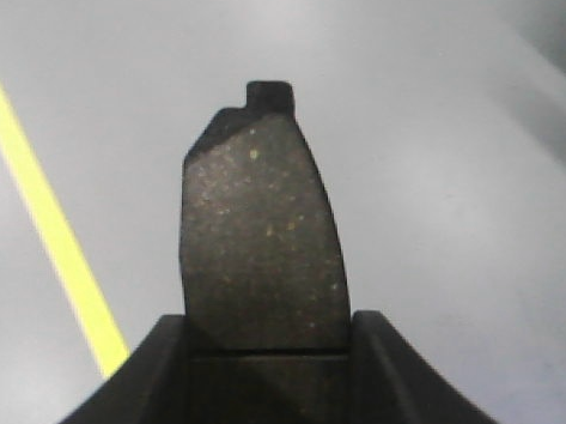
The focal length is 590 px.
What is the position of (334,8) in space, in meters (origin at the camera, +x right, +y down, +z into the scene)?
(0.131, -0.523, 1.536)

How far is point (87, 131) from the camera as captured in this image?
1380 mm

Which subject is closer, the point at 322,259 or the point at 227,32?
the point at 322,259

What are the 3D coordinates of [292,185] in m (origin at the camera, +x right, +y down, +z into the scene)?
(0.002, -0.005, 0.115)

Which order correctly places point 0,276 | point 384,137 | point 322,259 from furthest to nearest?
point 384,137 → point 0,276 → point 322,259

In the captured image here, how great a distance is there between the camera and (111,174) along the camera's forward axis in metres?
1.340

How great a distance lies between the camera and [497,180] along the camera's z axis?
1330 millimetres

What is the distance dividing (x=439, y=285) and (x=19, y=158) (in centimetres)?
97.0

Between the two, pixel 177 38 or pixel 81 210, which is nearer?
pixel 81 210

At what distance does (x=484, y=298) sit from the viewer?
122.5cm

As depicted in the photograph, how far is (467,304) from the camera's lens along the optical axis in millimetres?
1218

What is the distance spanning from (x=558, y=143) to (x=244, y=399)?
4.669ft

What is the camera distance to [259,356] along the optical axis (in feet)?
0.375

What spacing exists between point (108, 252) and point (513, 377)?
85.3cm

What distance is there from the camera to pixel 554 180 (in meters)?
1.331

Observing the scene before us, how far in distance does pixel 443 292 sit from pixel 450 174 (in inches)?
10.81

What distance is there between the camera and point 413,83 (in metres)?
1.442

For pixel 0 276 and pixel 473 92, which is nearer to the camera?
pixel 0 276

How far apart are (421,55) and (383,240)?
1.661 feet

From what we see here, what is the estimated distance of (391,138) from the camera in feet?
4.503

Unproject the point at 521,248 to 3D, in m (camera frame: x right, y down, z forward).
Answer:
(0.500, 0.077, 1.270)

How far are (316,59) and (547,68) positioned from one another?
1.832 feet

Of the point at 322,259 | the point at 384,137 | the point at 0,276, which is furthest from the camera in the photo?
the point at 384,137
